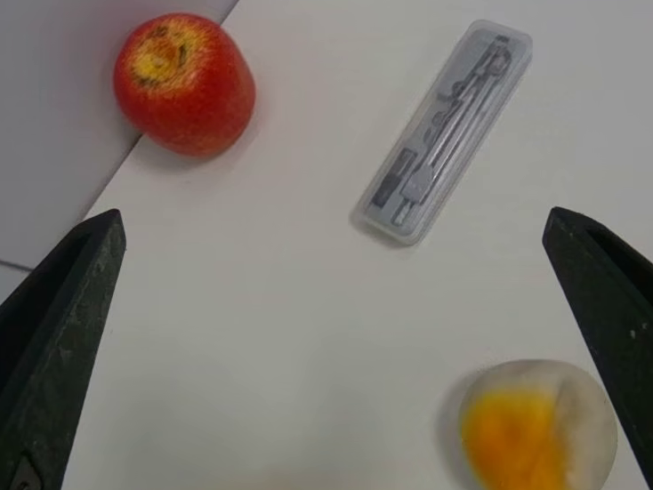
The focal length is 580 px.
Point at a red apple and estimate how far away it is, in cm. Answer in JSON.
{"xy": [181, 73], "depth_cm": 30.8}
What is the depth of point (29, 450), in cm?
7.6
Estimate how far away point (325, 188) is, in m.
0.335
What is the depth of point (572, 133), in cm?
29.0
